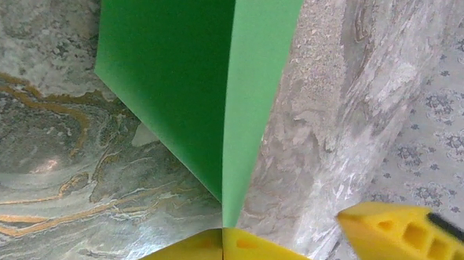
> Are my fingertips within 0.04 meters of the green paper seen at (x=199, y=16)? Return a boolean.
false
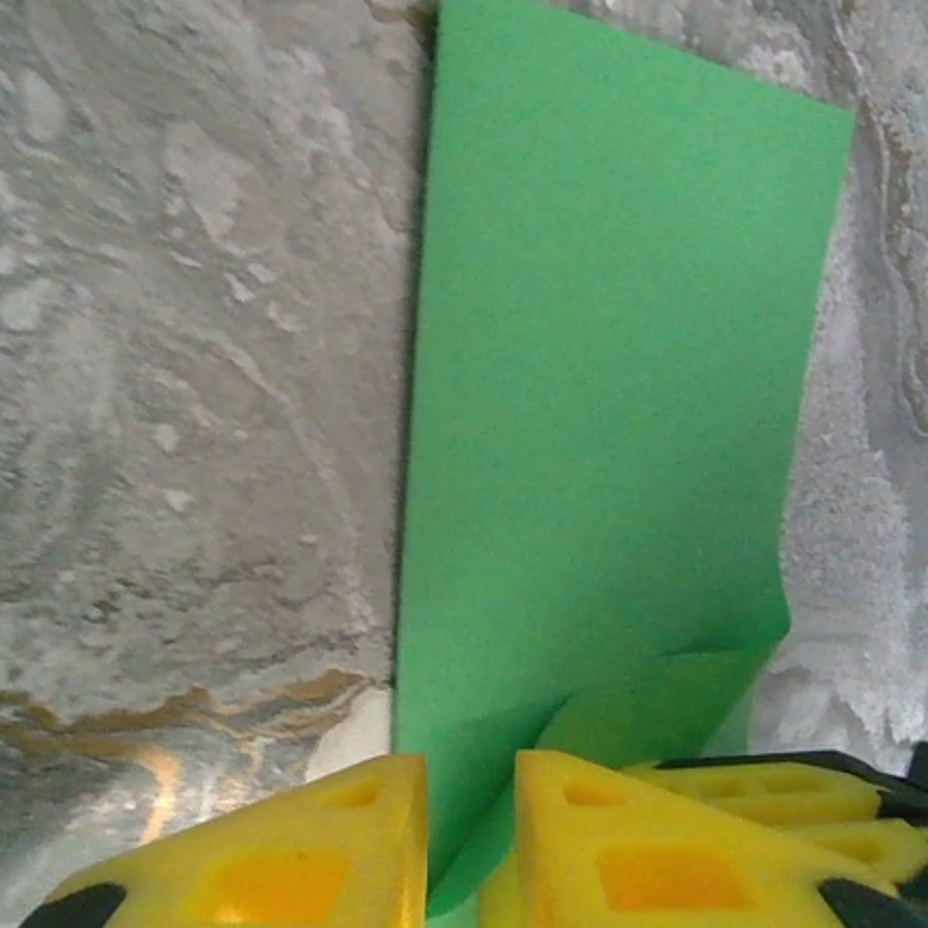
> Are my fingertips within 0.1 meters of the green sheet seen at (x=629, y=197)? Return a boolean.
true
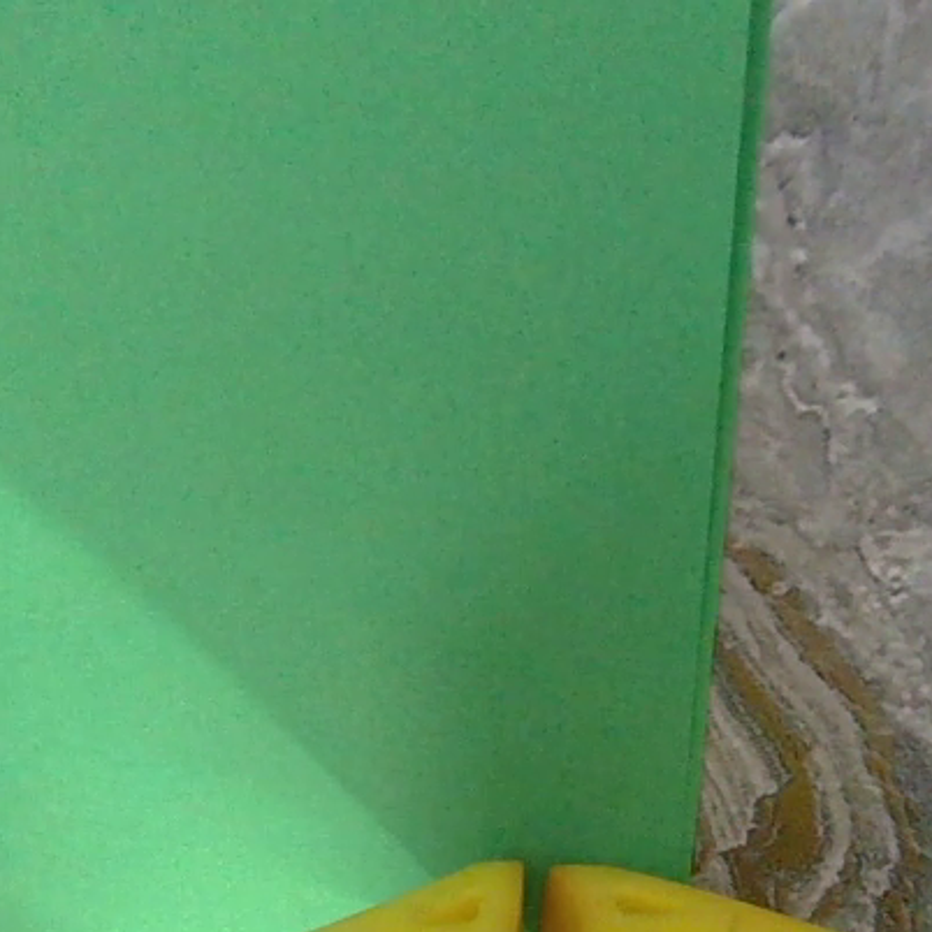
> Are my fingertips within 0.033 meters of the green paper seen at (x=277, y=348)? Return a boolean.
false
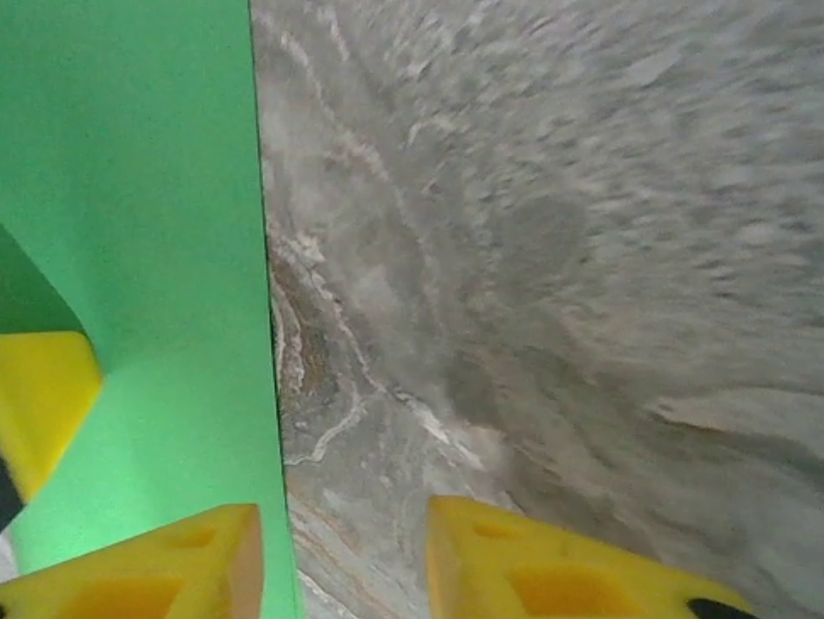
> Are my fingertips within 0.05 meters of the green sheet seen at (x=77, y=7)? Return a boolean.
false
